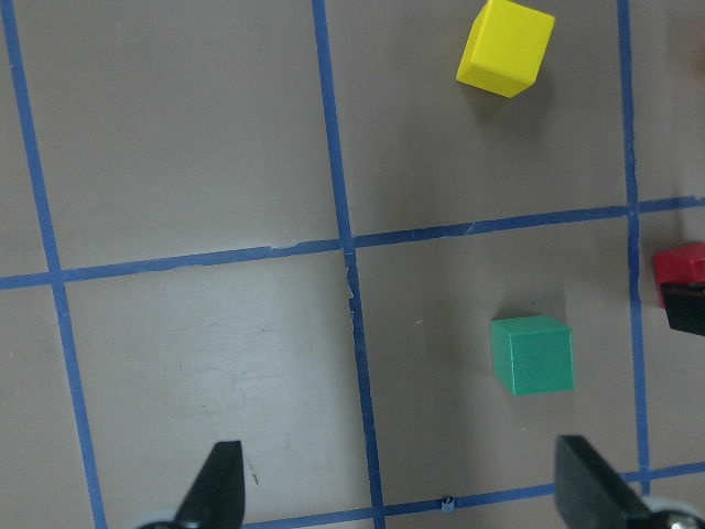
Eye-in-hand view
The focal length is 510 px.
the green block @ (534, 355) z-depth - 39.4 centimeters
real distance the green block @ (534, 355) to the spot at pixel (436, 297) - 9.2 centimeters
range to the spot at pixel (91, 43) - 40.4 centimeters
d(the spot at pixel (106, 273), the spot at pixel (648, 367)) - 47.4 centimeters
